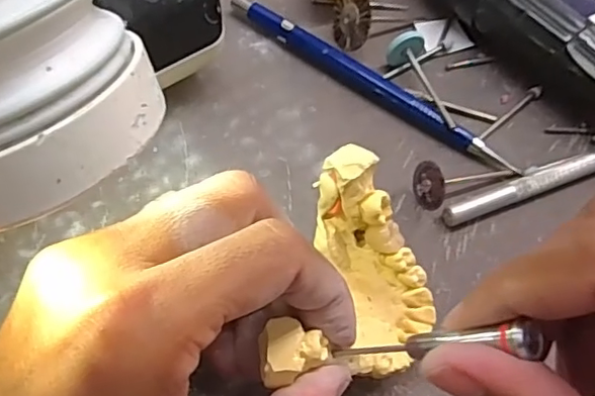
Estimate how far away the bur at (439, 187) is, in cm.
22.6
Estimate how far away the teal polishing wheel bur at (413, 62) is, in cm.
23.8
